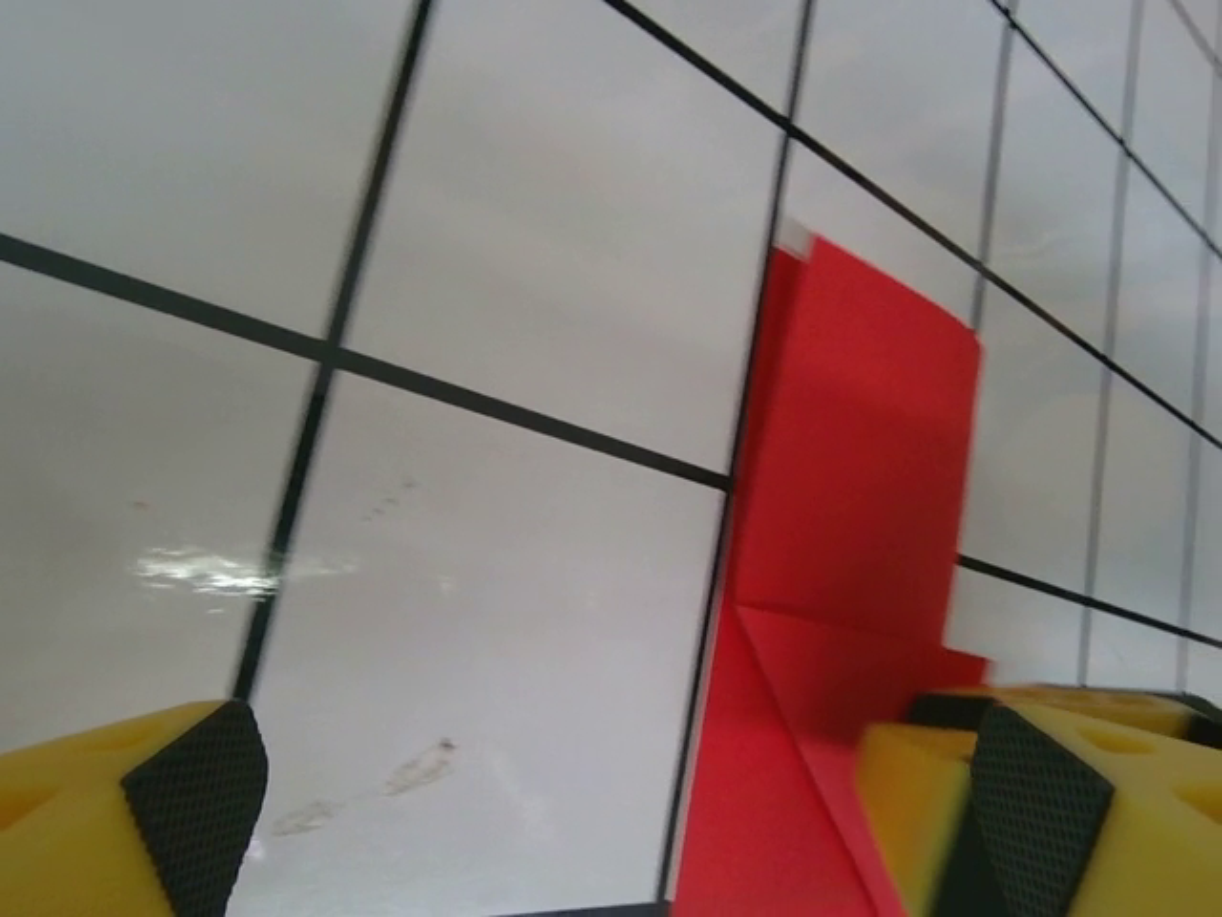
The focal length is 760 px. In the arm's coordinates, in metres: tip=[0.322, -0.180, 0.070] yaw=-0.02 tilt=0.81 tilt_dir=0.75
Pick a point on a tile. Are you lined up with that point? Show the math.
Tile: pixel (411, 774)
Going straight down, the gripper lands at: (423, 661)
Error right in the picture ~ -0.002 m
Error up in the picture ~ -0.021 m
Picture right, in the arm's axes = (cos(yaw), sin(yaw)) = (cos(-0.02), sin(-0.02)) = (1.000, -0.020)
Picture up, in the arm's axes = (-sin(yaw), cos(yaw)) = (0.020, 1.000)
Move = error right * picture right + error up * picture up = -0.002 * (1.000, -0.020) + (-0.021) * (0.020, 1.000) = (-0.002, -0.021) m
Goal = tip + move = (0.322, -0.180) + (-0.002, -0.021) = (0.320, -0.201) m
Length of the move = sqrt((-0.002)**2 + (-0.021)**2) = 0.021 m
Lined up (within 0.02 m)? 0.021 >= 0.02, so no
